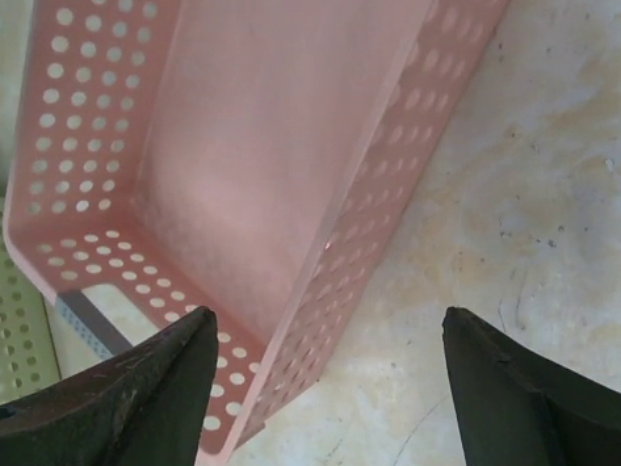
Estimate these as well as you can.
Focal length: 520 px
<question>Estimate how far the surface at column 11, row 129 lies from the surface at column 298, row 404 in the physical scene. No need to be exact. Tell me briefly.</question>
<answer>I get 36 cm.</answer>
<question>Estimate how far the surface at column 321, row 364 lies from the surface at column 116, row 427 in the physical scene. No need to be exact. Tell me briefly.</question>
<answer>I get 21 cm.</answer>
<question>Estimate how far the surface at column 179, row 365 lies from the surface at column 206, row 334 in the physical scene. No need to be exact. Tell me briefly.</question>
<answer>I get 2 cm.</answer>
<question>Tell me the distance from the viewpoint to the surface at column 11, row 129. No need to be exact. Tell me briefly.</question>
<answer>It's roughly 48 cm from the lens.</answer>
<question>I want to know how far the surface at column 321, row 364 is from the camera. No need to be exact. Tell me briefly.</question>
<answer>It's roughly 29 cm from the lens.</answer>
